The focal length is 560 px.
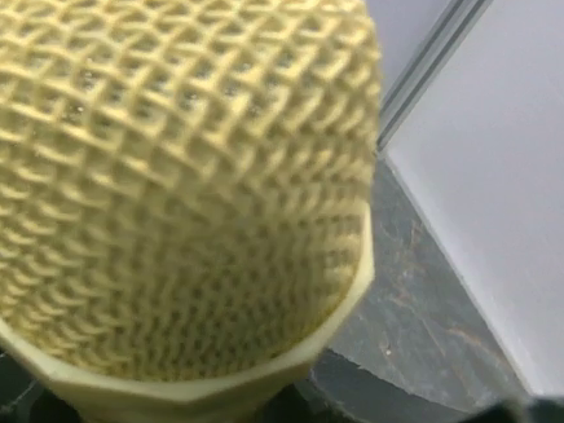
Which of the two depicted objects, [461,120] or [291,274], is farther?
[461,120]

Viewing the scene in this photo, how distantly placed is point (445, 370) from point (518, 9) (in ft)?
1.379

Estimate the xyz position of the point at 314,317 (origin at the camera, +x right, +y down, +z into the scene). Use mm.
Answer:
(4, 13, 71)

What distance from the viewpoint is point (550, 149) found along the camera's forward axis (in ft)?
2.116

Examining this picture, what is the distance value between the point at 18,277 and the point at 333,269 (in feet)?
0.120

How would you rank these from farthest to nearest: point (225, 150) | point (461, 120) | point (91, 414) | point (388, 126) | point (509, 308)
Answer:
point (388, 126) → point (461, 120) → point (509, 308) → point (91, 414) → point (225, 150)

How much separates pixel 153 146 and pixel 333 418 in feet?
0.139

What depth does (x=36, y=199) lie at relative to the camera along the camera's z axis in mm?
52

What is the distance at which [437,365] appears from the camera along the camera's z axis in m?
0.557

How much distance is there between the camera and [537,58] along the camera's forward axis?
672mm

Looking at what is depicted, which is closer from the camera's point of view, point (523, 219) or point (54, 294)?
point (54, 294)

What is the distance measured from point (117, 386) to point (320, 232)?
29mm

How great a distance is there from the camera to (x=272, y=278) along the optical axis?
2.45 inches

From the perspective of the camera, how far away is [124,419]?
0.070 meters

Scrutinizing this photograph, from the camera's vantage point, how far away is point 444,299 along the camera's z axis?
25.09 inches

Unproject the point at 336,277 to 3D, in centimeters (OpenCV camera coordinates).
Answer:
(0.6, 0.8, 7.0)

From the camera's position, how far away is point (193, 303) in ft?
0.194

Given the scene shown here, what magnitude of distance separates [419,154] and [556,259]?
0.239m

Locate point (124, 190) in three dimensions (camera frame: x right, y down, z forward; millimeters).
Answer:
(-15, -2, 51)

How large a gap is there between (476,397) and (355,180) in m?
0.542

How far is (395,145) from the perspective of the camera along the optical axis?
0.841 metres

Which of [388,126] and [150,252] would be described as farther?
[388,126]

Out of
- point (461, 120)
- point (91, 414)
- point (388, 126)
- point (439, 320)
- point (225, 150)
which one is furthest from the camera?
point (388, 126)
